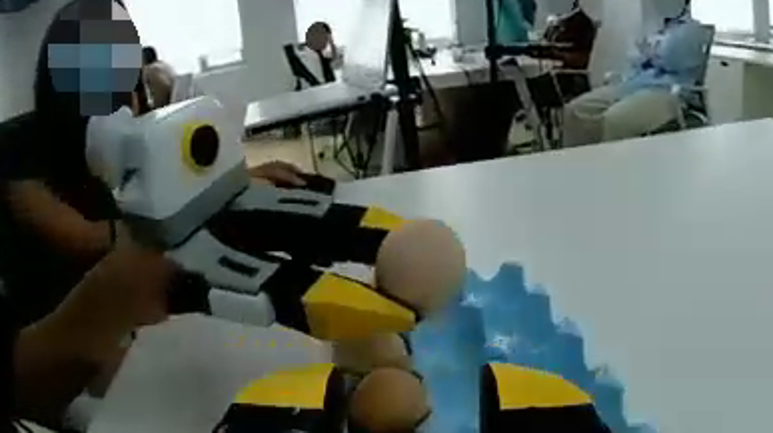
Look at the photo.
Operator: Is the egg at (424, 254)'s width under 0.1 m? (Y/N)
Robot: Y
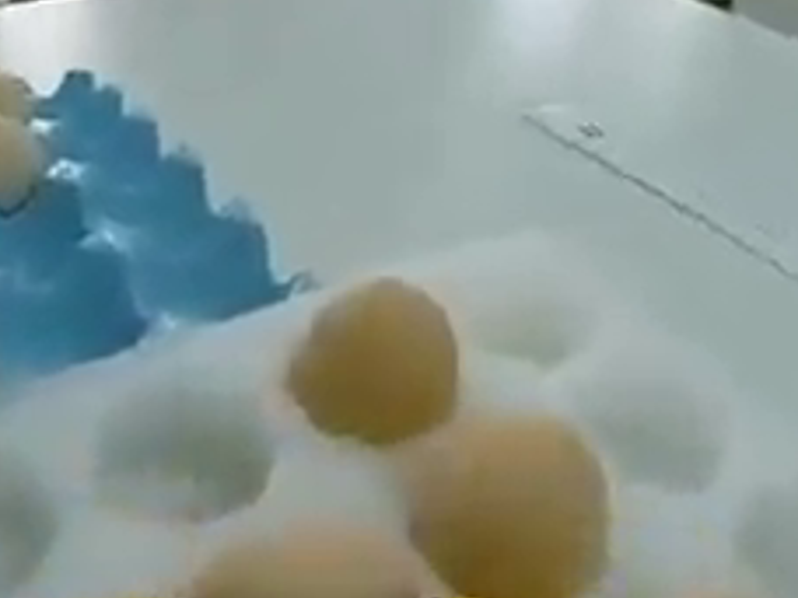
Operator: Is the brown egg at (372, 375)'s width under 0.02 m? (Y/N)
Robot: N
